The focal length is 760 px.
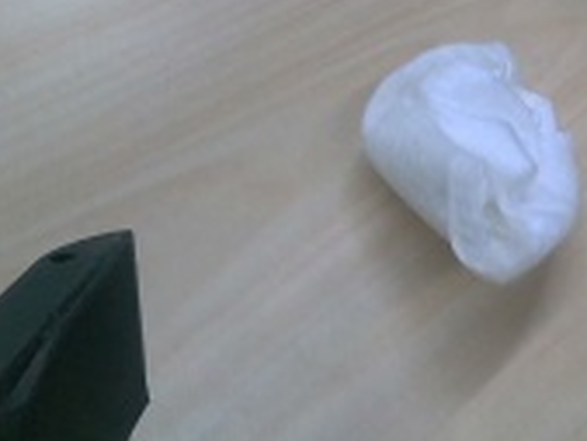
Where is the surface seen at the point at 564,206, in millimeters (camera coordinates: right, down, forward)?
(65, -3, 177)

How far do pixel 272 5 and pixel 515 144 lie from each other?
10.3 centimetres

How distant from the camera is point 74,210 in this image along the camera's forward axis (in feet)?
0.650

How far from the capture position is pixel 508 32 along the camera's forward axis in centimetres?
24.4

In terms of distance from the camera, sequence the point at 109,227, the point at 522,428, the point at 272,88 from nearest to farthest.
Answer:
1. the point at 522,428
2. the point at 109,227
3. the point at 272,88

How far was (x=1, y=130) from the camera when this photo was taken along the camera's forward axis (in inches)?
8.27

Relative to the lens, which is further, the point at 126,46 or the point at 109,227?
the point at 126,46

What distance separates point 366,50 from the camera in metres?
0.235

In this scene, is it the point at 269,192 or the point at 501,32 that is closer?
the point at 269,192

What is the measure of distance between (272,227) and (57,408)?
0.410 feet

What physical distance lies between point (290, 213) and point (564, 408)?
0.084m

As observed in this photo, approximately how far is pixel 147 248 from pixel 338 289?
50mm

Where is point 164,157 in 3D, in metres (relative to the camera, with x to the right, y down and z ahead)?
(-0.035, -0.017, 0.209)

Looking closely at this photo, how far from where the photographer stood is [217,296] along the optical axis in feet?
0.614

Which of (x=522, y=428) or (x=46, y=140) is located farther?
(x=46, y=140)

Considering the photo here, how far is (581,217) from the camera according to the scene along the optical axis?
0.206 meters

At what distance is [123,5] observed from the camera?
0.239 metres

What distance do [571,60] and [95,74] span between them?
0.148m

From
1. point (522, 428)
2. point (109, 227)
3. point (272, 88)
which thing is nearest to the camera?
point (522, 428)

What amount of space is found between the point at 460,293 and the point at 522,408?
3.2 cm

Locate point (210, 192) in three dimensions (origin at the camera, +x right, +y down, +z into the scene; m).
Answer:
(-0.022, -0.007, 0.204)

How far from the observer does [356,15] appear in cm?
24.4

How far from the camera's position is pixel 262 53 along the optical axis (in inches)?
9.12
